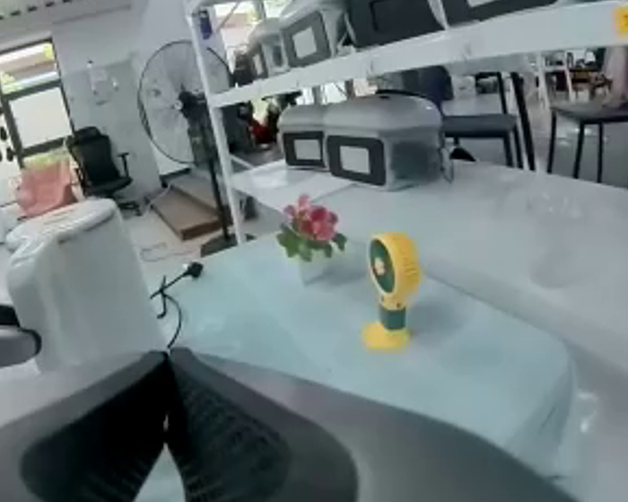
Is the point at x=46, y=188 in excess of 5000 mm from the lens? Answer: No
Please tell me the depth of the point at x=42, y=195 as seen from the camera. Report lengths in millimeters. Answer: ~2739 mm
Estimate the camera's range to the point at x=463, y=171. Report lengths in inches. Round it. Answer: ~44 in
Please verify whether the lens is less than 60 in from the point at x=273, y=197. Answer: Yes
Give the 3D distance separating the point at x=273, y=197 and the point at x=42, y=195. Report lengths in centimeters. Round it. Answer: ~326 cm
